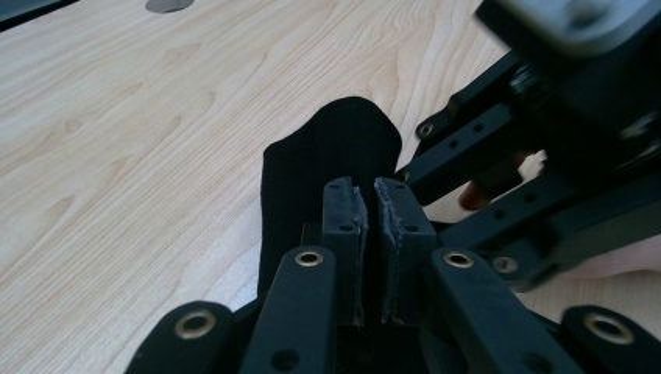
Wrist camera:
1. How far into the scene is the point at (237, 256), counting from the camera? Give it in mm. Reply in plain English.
About 172 millimeters.
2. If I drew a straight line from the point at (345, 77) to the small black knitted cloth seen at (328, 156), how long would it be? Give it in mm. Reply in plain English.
Best guess: 183 millimeters.
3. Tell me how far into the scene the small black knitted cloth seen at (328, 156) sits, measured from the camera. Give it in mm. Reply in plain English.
102 millimeters or so.
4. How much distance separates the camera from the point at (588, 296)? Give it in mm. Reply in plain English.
It's about 157 millimeters away.
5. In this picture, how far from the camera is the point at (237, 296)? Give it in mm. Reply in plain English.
Looks like 159 millimeters.
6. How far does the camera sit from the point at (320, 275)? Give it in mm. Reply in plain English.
The point at (320, 275) sits about 62 millimeters away.
